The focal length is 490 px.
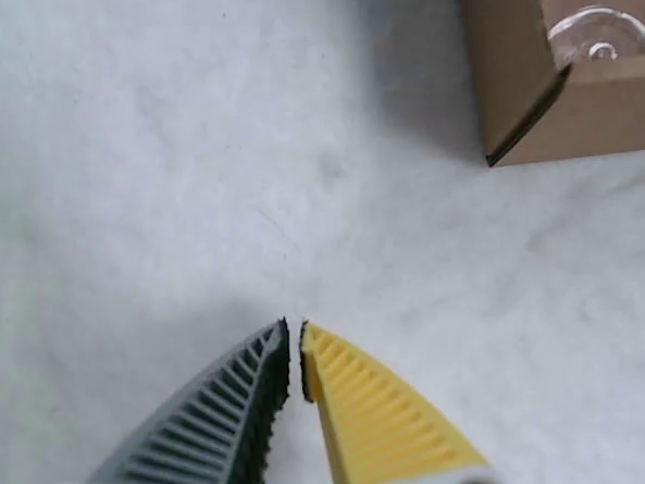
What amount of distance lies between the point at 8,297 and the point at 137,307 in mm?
43

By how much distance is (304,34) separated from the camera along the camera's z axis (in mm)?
171

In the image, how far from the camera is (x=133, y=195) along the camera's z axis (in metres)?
0.165

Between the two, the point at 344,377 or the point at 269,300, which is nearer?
the point at 344,377

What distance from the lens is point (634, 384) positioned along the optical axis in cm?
14.7

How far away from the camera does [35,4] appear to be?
17.7 centimetres

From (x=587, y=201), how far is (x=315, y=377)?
105mm

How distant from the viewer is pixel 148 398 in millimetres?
155

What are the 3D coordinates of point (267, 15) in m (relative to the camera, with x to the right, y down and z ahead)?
(-0.019, -0.079, 0.172)

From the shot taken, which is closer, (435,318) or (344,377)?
(344,377)

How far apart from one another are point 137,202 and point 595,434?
16.0 centimetres

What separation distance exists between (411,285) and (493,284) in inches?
1.00

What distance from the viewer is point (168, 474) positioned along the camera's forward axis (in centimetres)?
8.1

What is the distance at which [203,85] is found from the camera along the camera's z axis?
0.556 feet

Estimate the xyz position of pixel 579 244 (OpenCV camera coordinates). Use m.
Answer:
(0.080, 0.001, 0.154)

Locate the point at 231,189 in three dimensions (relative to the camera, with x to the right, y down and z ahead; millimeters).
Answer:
(-30, -17, 163)

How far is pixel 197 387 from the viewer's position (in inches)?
4.04

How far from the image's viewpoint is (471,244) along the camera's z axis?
0.156 m

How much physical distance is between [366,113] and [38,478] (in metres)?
0.158

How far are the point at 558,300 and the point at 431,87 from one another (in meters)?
0.080

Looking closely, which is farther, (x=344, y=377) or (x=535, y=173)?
(x=535, y=173)
